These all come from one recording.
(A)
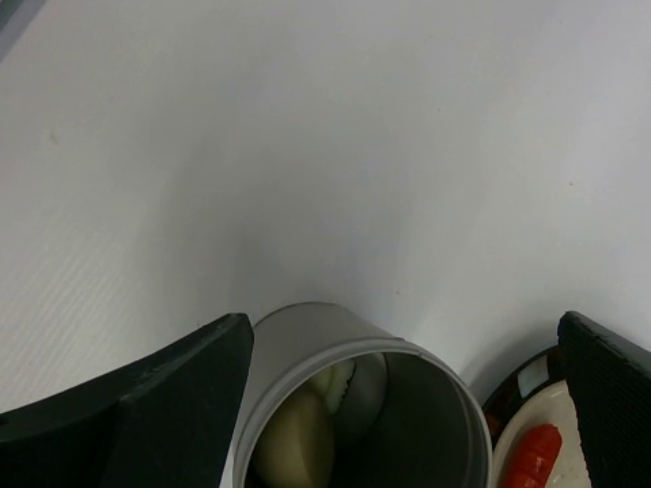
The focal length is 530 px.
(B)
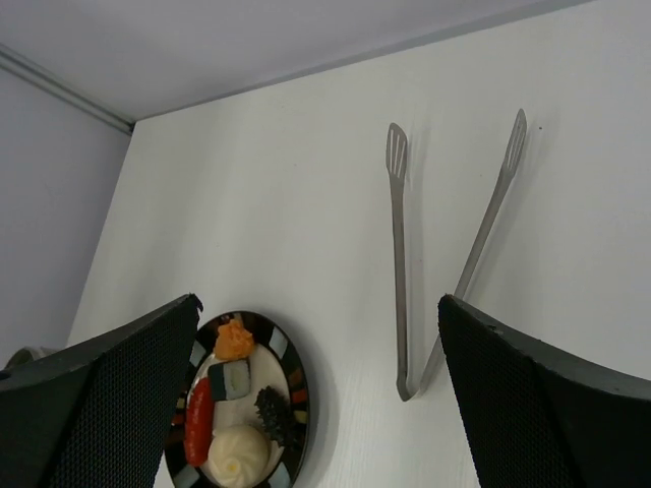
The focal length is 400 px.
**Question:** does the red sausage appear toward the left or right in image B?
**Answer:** left

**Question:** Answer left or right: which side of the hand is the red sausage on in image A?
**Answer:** right

